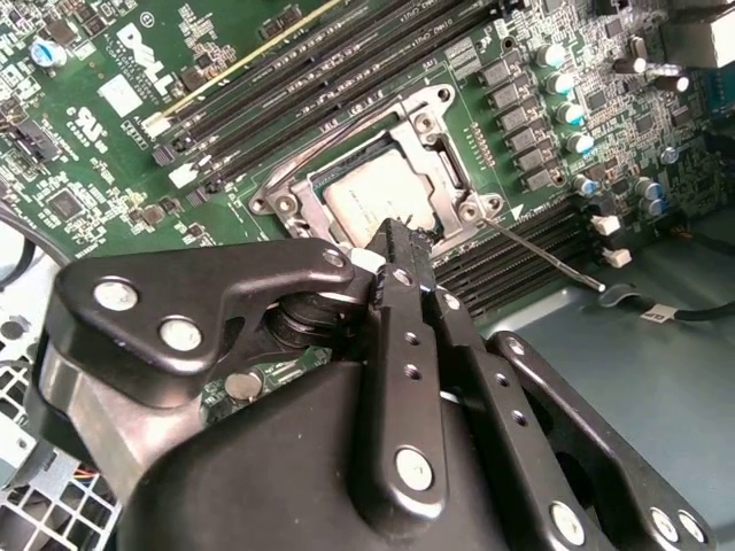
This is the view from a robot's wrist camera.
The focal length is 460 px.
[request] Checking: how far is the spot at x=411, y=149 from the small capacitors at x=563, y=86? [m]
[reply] 0.067m
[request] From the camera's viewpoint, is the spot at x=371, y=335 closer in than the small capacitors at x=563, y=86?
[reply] yes
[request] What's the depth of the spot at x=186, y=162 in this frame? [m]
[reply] 0.184m
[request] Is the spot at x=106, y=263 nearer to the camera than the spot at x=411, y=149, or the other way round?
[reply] the spot at x=106, y=263
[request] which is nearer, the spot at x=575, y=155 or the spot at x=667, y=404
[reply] the spot at x=667, y=404
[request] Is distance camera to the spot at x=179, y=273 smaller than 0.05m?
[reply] no
